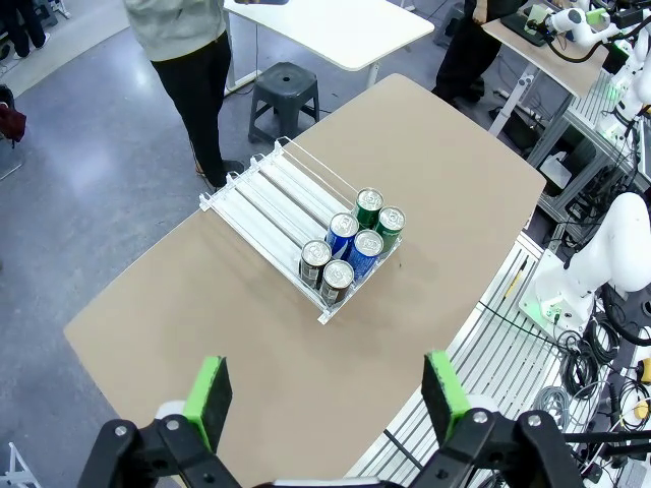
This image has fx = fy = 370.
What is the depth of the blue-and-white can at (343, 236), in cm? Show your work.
True size ≈ 4.8 cm
Edge pixels: (327, 231), (353, 240)
Apparent size = sqrt((353 - 327)^2 + (240 - 231)^2) = 28 px
Depth = focal length * true size / apparent size = 370 * 4.8 / 28 = 63.4 cm
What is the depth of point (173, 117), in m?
2.044
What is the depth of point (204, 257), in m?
0.733
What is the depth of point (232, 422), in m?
0.595
